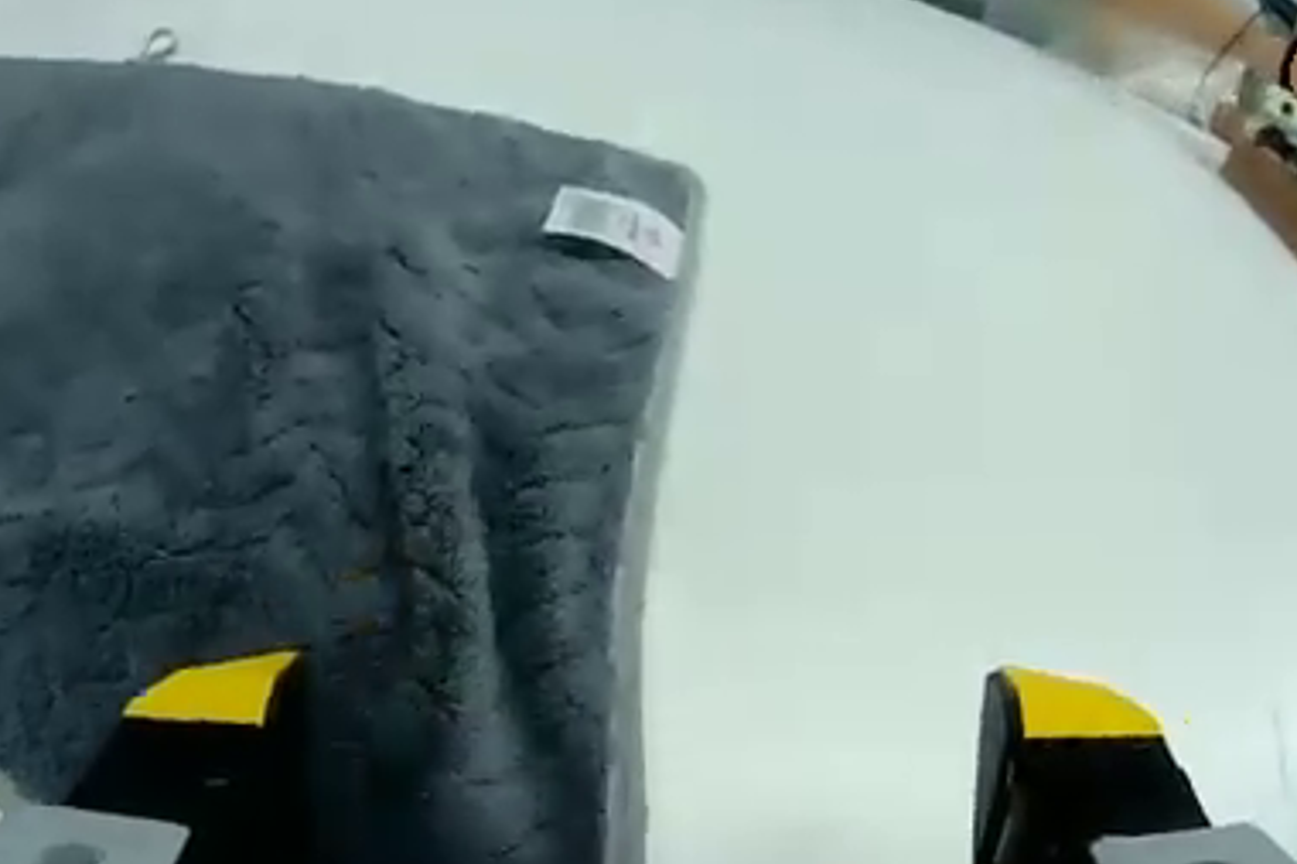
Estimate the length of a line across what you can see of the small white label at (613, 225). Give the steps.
Actual span ≈ 5.2 cm
Opposite edges: (555, 203), (680, 250)
Apparent span = √((680 - 555)² + (250 - 203)²) = 134 px
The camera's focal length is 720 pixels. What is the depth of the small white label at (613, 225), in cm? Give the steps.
Distance from the camera = focal length × actual span / apparent span = 720 × 5.2 / 134 = 27.9 cm
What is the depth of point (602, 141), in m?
0.333
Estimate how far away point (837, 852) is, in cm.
12.6
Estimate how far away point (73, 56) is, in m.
0.364
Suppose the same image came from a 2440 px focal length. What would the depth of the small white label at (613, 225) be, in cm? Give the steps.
Distance from the camera = focal length × actual span / apparent span = 2440 × 5.2 / 134 = 94.7 cm
